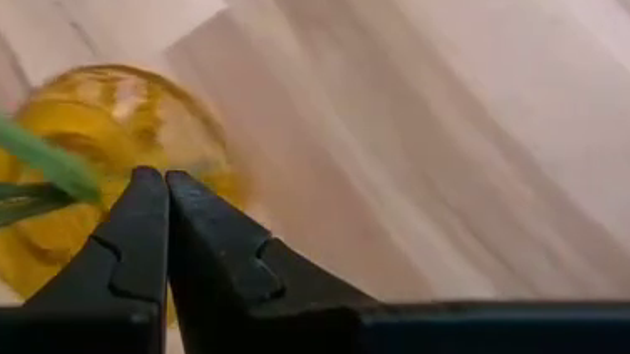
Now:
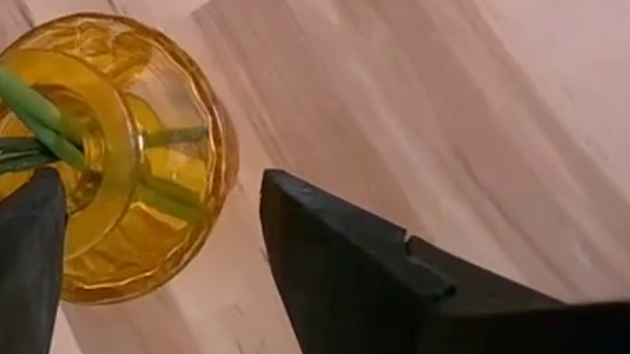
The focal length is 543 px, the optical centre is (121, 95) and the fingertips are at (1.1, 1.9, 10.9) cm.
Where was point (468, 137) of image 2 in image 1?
[429, 158]
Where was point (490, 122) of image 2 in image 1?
[447, 141]
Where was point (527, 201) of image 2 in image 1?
[490, 216]
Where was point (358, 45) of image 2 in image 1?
[318, 72]
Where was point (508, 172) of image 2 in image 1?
[469, 189]
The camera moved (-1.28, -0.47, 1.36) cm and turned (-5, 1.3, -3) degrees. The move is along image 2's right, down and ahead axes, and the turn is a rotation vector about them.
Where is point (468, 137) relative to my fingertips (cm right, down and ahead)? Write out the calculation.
In image 1: (429, 158)
Lens distortion: small
Corrected for the turn = (429, 158) rotated by (5, -1.3, 3) degrees = (408, 125)
Shift in x = 408 − 468 = -60 px
Pixels from centre = 408 − 121 = 287 px
Depth = (focal length × move right − pixels from centre × move ahead) / shift = (543 × (-1.28) − 287 × 1.36) / (-60) = (-695.04 − 390.32) / (-60) = -1085.36 / (-60) = 18.1 cm
Right of the camera = (x − centre x) × depth / focal length = (468 − 121) × 18.1 / 543 = 11.6 cm
Down from the camera = (y − centre y) × depth / focal length = (137 − 95) × 18.1 / 543 = 1.4 cm
From the fingertips = (right, down, depth) − fingertips = (11.6, 1.4, 18.1) − (1.1, 1.9, 10.9) = (10.5, -0.5, 7.2) cm
Between the fingers? no
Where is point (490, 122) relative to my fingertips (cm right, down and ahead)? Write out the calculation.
In image 1: (447, 141)
Lens distortion: small
Corrected for the turn = (447, 141) rotated by (5, -1.3, 3) degrees = (427, 110)
Shift in x = 427 − 490 = -63 px
Pixels from centre = 427 − 121 = 306 px
Depth = (focal length × move right − pixels from centre × move ahead) / shift = (543 × (-1.28) − 306 × 1.36) / (-63) = (-695.04 − 416.16) / (-63) = -1111.2 / (-63) = 17.6 cm
Right of the camera = (x − centre x) × depth / focal length = (490 − 121) × 17.6 / 543 = 12.0 cm
Down from the camera = (y − centre y) × depth / focal length = (122 − 95) × 17.6 / 543 = 0.9 cm
From the fingertips = (right, down, depth) − fingertips = (12.0, 0.9, 17.6) − (1.1, 1.9, 10.9) = (10.9, -1.0, 6.7) cm
Between the fingers? no
